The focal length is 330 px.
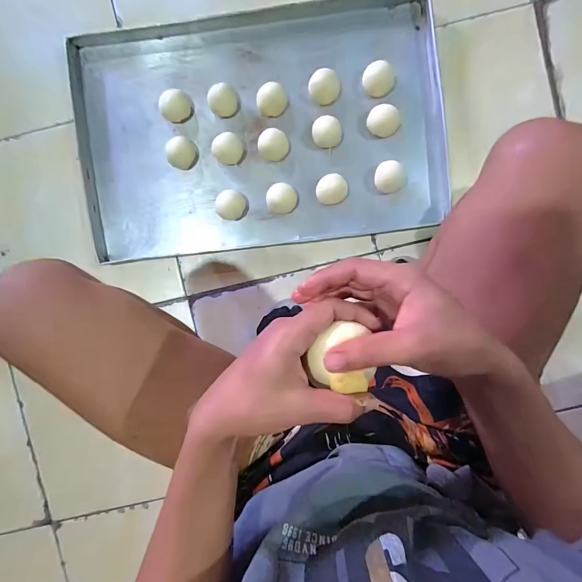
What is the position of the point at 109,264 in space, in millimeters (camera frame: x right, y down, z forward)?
(-371, -55, 669)

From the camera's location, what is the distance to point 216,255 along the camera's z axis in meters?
0.65

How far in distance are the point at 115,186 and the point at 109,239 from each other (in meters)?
0.11

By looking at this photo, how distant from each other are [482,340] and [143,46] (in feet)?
2.70

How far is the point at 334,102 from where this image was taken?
2.107ft

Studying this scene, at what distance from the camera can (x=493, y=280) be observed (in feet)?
0.92

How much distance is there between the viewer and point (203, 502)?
0.806 feet

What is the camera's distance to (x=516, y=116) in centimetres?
64.5

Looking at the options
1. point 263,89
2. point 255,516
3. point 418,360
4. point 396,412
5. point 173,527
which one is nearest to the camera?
point 418,360

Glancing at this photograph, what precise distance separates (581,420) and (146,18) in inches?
48.27

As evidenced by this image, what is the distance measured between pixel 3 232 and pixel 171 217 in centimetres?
36.4

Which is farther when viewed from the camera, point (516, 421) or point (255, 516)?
point (255, 516)

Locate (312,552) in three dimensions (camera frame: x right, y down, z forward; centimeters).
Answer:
(1.8, 22.2, 27.8)

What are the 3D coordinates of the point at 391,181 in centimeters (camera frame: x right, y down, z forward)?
(19.8, -21.6, 64.1)

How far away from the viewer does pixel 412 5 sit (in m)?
0.64

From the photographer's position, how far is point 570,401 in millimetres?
679

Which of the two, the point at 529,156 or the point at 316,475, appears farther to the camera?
the point at 316,475

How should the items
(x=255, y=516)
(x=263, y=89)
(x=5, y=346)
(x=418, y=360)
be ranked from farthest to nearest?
(x=263, y=89) > (x=255, y=516) > (x=5, y=346) > (x=418, y=360)

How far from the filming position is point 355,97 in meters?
0.64

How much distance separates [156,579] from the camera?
0.813 feet

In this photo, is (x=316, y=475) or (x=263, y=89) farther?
(x=263, y=89)

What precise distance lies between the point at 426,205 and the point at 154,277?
570 mm

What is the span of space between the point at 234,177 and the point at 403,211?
349 millimetres
